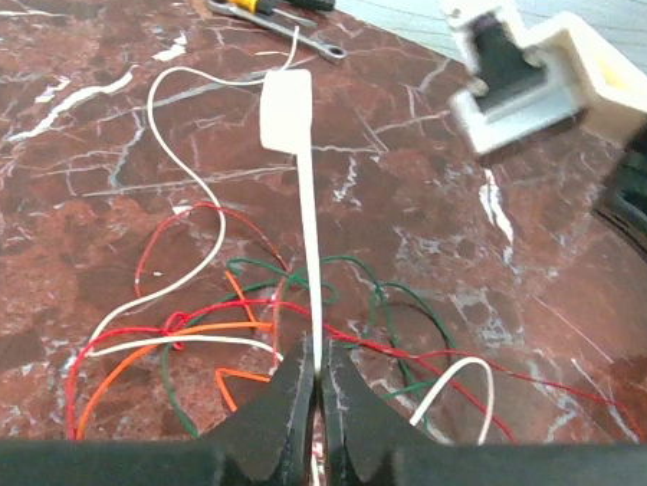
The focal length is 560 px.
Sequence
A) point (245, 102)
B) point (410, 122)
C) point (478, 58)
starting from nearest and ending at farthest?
point (478, 58) → point (245, 102) → point (410, 122)

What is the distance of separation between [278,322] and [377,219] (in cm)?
11.3

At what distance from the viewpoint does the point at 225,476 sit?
0.109ft

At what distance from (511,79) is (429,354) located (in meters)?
0.164

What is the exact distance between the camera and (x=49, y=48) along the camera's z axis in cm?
41.8

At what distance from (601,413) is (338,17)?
17.32 inches

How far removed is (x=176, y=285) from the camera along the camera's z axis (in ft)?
0.963

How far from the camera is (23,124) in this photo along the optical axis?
353 mm

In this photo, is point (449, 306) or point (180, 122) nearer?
point (449, 306)

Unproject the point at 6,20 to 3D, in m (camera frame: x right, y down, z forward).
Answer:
(-0.239, -0.167, 0.430)

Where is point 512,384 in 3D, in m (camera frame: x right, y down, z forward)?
(0.103, 0.077, 0.300)

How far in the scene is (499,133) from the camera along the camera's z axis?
0.608 ft

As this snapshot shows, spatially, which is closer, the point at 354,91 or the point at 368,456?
the point at 368,456

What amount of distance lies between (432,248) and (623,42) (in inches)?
14.37

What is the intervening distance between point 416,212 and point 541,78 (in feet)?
0.687

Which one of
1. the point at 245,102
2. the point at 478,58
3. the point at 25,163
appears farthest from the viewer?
the point at 245,102

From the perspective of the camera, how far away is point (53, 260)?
28.5cm

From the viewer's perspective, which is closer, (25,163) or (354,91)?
(25,163)

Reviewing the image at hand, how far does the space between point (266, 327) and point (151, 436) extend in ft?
0.264

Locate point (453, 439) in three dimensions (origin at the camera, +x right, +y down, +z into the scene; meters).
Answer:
(0.063, 0.095, 0.268)

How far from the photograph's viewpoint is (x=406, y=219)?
377 mm

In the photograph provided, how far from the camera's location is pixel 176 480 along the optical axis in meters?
0.032

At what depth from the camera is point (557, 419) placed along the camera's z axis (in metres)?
0.291
